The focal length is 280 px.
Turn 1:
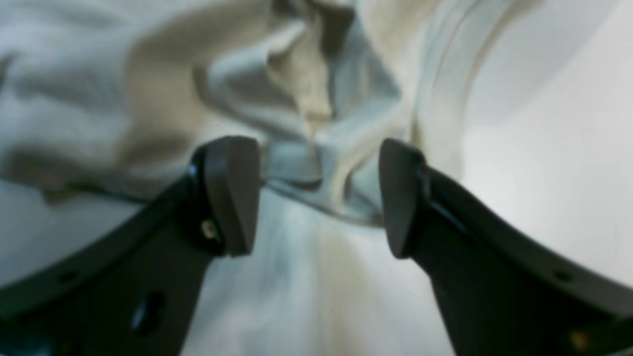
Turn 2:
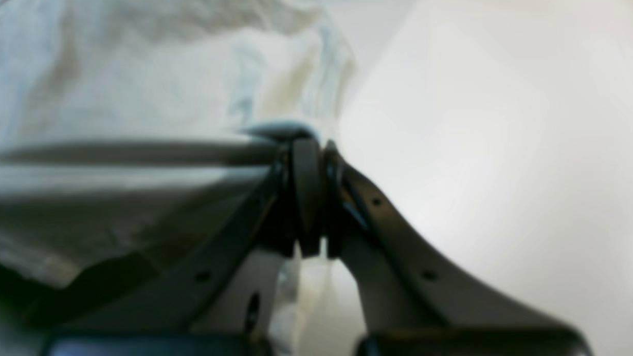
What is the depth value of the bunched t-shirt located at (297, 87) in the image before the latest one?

6.2 inches

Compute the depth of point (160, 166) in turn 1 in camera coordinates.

5.8 inches

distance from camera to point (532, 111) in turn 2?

13.7 inches

